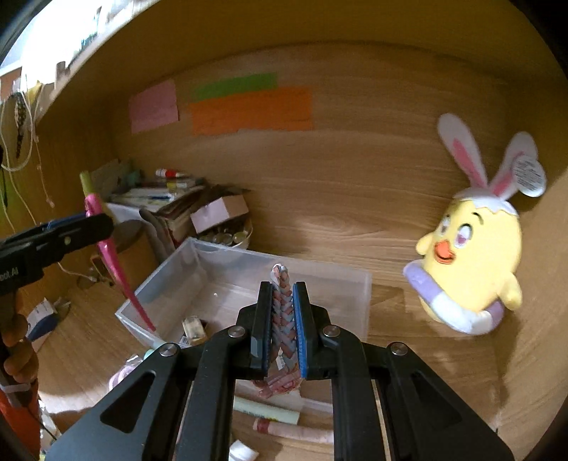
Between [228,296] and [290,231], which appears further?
[290,231]

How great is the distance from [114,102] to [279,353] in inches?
23.40

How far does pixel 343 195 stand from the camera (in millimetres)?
327

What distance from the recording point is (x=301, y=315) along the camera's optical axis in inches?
3.57

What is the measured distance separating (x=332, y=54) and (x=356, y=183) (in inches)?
7.69

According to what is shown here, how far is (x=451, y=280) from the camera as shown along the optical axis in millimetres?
188

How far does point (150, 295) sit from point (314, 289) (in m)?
0.216

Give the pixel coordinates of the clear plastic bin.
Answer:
[178, 270]

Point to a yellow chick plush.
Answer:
(472, 262)

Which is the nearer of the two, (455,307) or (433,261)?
(455,307)

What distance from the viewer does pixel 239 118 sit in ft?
1.002

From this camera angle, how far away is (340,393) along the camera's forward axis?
0.051m

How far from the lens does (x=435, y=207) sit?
11.07 inches

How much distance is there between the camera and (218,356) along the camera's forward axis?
0.066 metres

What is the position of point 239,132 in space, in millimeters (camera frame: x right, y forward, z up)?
(-65, 319, 164)

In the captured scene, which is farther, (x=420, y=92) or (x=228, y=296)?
(x=228, y=296)

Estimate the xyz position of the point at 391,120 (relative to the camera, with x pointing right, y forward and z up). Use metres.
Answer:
(0.152, 0.242, 0.157)

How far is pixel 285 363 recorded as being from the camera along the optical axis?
0.277ft

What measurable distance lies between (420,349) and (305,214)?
274 millimetres
